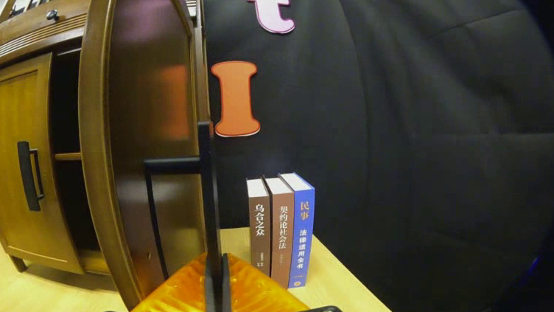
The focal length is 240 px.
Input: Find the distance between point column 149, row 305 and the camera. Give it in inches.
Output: 3 in
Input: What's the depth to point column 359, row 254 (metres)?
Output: 1.00 m
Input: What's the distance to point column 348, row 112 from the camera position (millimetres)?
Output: 939 mm
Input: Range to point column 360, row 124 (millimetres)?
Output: 954 mm
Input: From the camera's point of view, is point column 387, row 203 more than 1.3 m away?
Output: No
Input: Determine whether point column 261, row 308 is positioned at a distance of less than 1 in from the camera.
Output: No
